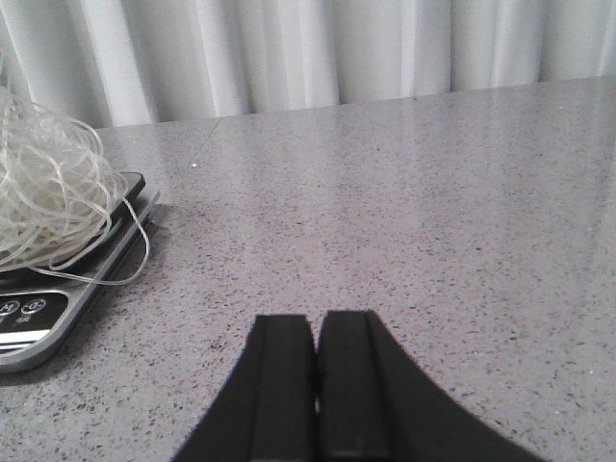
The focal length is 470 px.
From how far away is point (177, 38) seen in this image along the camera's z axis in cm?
66.5

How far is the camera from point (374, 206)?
0.371 metres

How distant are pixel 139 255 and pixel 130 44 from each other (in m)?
0.419

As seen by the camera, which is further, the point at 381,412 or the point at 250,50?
the point at 250,50

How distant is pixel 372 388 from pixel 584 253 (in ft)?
0.835

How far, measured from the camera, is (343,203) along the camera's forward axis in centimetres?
38.1

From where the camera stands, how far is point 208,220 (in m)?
0.380

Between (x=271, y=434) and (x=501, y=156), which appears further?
(x=501, y=156)

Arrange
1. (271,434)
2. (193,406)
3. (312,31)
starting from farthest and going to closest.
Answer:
(312,31)
(193,406)
(271,434)

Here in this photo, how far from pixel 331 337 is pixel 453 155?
390 millimetres

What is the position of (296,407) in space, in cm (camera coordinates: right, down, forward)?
(-0.1, 3.0, 7.5)

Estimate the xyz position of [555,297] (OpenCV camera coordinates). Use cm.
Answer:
(13.2, 4.1, 25.1)

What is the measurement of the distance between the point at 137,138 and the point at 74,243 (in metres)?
0.374

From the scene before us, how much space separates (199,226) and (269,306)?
126 millimetres

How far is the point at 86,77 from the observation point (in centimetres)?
70.3

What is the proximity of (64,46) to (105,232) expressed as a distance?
500mm

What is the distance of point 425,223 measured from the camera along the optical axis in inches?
13.28

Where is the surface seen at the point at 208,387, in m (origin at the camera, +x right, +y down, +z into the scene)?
(-0.045, 0.077, 0.220)

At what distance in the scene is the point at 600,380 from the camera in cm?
20.0

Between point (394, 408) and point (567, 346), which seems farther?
point (567, 346)

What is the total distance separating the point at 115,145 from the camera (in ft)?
1.983

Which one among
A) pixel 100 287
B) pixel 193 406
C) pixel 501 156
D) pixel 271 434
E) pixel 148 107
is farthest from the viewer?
pixel 148 107

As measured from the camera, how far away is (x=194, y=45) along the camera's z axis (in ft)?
2.185
